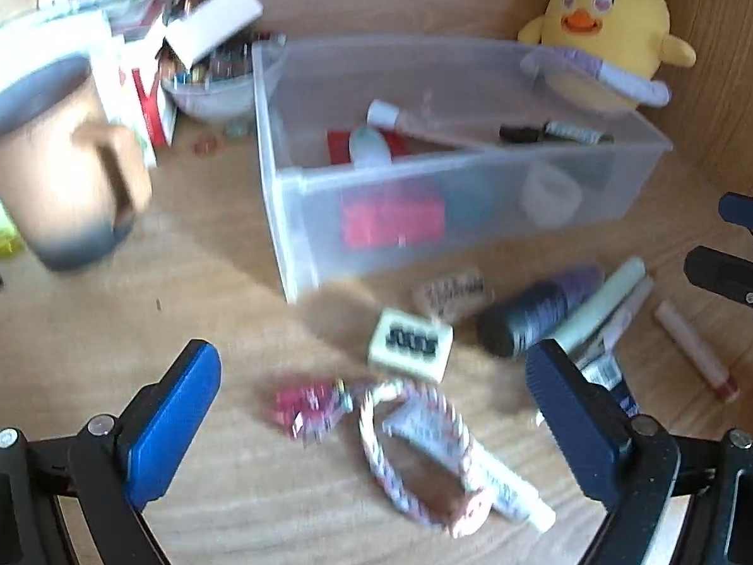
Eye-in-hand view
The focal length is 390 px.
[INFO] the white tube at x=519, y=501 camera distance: 11.6 cm
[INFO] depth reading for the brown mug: 15.1 cm
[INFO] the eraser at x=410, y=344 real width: 3.4 cm
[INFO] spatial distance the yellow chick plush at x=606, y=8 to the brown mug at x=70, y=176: 43.6 cm
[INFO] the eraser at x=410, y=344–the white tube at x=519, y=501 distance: 8.3 cm
